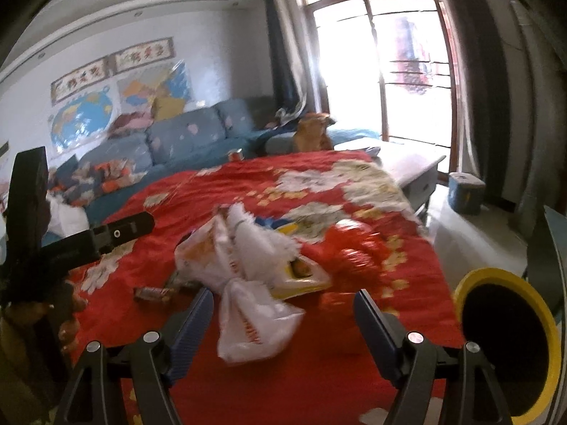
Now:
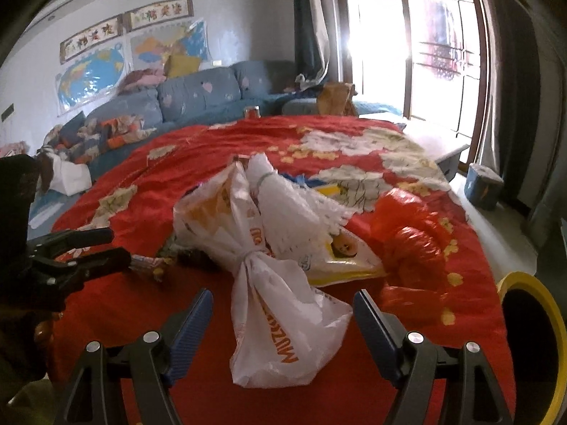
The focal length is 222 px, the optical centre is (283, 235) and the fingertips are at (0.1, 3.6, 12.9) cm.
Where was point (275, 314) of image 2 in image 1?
[246, 315]
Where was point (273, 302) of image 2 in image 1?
[244, 308]
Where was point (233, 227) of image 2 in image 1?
[217, 262]
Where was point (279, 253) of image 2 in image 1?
[251, 277]
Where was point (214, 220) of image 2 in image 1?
[204, 258]
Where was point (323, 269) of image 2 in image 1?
[283, 287]
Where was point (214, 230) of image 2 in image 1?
[205, 265]
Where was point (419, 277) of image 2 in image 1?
[352, 284]
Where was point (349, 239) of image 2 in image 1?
[304, 263]
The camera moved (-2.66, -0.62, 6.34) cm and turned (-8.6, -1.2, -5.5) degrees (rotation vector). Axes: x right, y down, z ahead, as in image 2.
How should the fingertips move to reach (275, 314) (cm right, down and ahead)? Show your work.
Same point in image 1: (246, 315)
Lens distortion: too large to triangulate
Depth ≈ 11.1 cm
Right of the camera = (x - centre x) × depth / focal length = (275 - 283) × 11.1 / 222 = -0.4 cm
Down from the camera = (y - centre y) × depth / focal length = (314 - 235) × 11.1 / 222 = 3.9 cm
Offset = (right, down, depth) - fingertips = (-0.4, 3.9, 11.1) - (0.1, 3.6, 12.9) = (-0.5, 0.3, -1.8) cm
Between the fingers? yes
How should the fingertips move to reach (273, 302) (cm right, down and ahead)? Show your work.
Same point in image 1: (244, 308)
Lens distortion: small
Corrected for the turn = (244, 308) rotated by (8.6, 1.2, 5.5) degrees = (245, 269)
Shift in y = 269 - 302 = -33 px
Pixels from centre = 269 - 235 = 34 px
Depth = (focal length × move down - pixels from centre × move ahead) / shift = (222 × (-0.62) - 34 × 6.34) / (-33) = (-137.64 - 215.56) / (-33) = -353.2 / (-33) = 10.7 cm
Right of the camera = (x - centre x) × depth / focal length = (273 - 283) × 10.7 / 222 = -0.5 cm
Down from the camera = (y - centre y) × depth / focal length = (302 - 235) × 10.7 / 222 = 3.2 cm
Offset = (right, down, depth) - fingertips = (-0.5, 3.2, 10.7) - (0.1, 3.6, 12.9) = (-0.6, -0.4, -2.2) cm
Between the fingers? yes
